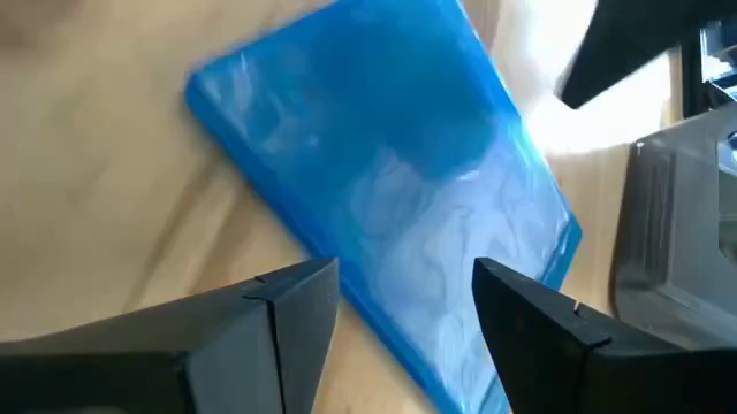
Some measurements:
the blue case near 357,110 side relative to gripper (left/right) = left
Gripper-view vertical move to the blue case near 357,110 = up
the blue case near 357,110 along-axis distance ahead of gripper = 2 inches
